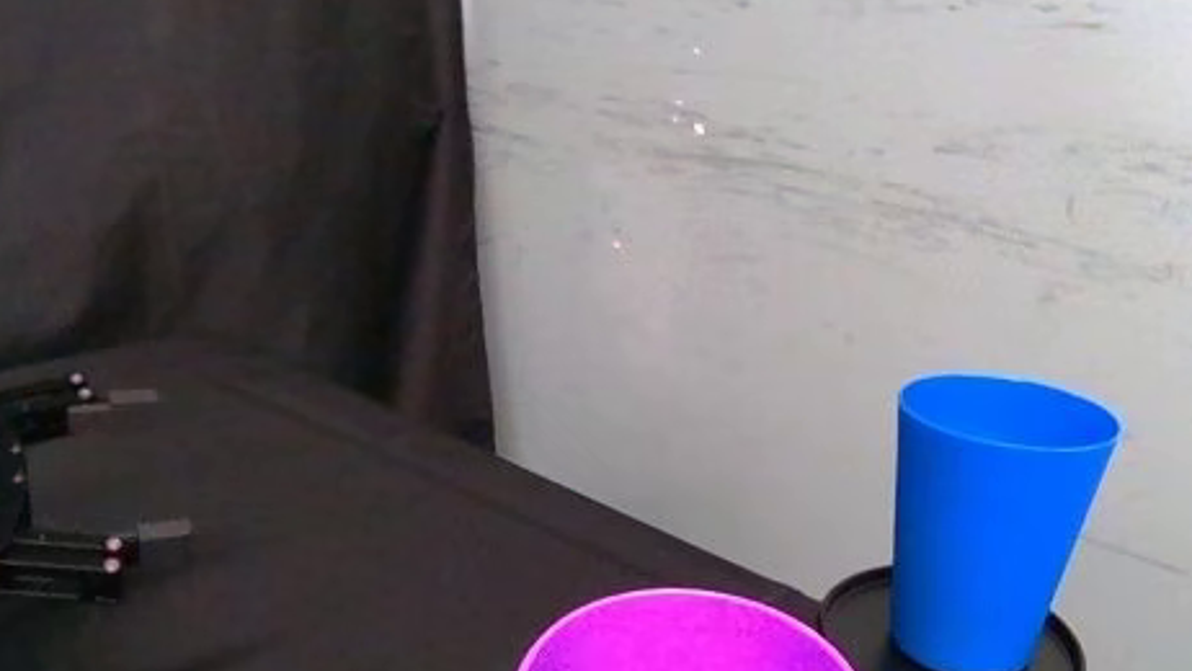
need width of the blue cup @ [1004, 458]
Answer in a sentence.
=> It's about 51 mm across.
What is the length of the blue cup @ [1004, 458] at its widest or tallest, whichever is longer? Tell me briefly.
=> Probably 98 mm.
